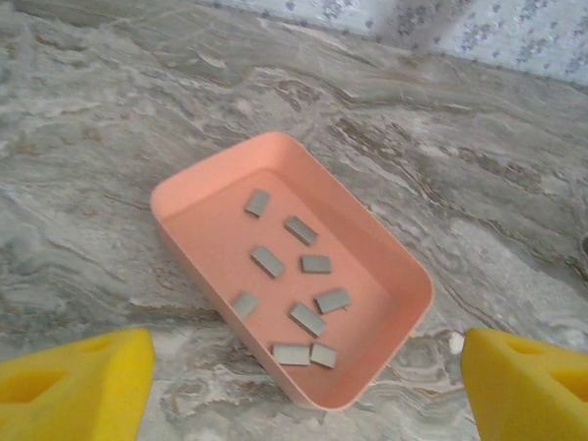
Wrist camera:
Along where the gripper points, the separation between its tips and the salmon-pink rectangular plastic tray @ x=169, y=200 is 17.7 centimetres.
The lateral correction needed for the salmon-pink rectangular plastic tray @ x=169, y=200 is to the left.
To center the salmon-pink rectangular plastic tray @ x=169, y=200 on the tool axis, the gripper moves 9.7 centimetres to the left and 4.3 centimetres down.
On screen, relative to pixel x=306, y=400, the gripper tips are higher.
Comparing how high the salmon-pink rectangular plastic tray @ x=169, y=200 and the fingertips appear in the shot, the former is higher.
